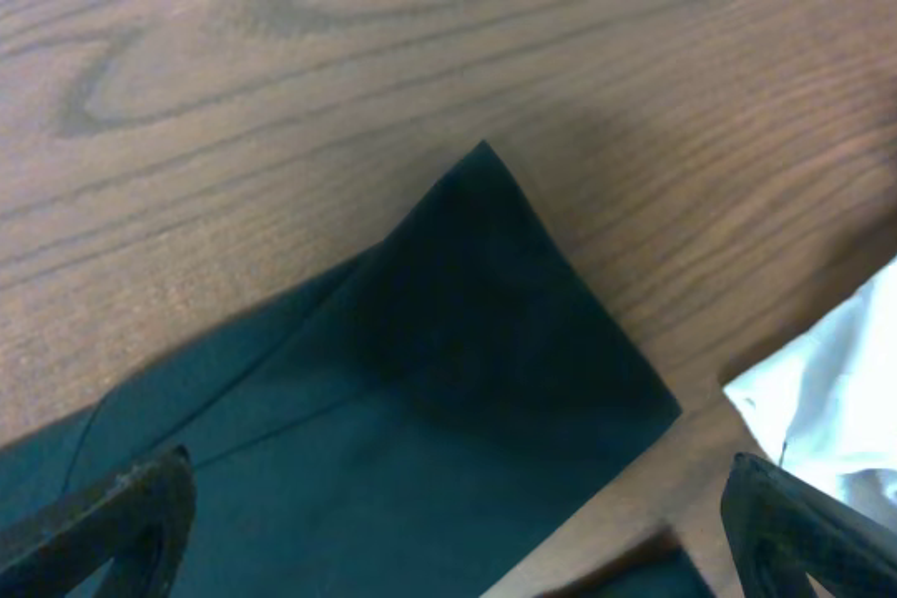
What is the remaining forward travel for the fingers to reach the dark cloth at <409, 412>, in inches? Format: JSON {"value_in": 3.0}
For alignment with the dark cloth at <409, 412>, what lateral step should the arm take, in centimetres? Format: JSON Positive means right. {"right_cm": -1.7}
